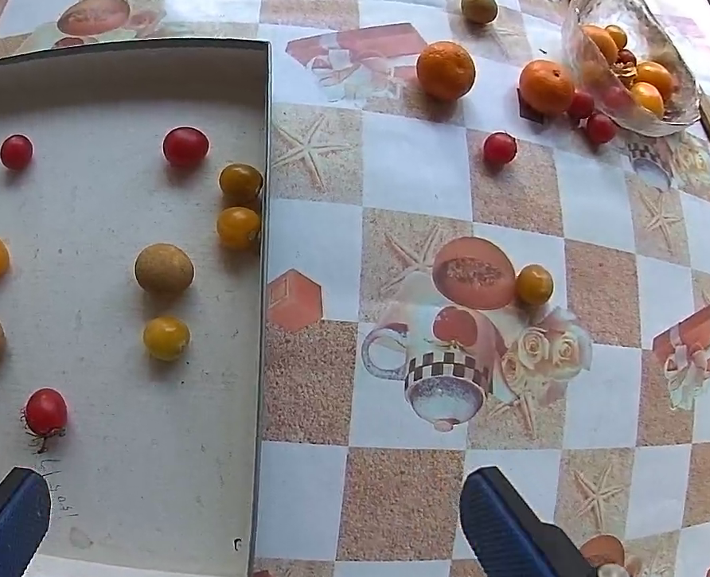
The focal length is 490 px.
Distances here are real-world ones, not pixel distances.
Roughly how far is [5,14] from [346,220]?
1.006ft

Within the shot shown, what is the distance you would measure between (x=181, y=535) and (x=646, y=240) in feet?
1.175

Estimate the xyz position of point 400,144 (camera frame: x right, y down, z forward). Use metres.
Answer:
(0.030, -0.087, 0.287)

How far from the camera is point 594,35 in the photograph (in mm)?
307

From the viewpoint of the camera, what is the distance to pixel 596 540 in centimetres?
26.1

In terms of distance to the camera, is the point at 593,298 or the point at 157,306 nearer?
the point at 157,306

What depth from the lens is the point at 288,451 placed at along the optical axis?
238 mm

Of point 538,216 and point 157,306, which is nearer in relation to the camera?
point 157,306

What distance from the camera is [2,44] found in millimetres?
254

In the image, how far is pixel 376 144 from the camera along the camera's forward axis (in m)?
0.284

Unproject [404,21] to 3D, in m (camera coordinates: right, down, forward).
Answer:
(0.044, -0.189, 0.312)

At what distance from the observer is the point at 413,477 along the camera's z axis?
24.8 cm

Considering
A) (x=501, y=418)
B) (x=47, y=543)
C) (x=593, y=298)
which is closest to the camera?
(x=47, y=543)

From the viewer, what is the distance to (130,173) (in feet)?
0.814

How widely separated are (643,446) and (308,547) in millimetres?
232

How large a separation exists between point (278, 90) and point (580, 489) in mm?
307

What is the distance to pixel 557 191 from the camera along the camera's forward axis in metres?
0.304
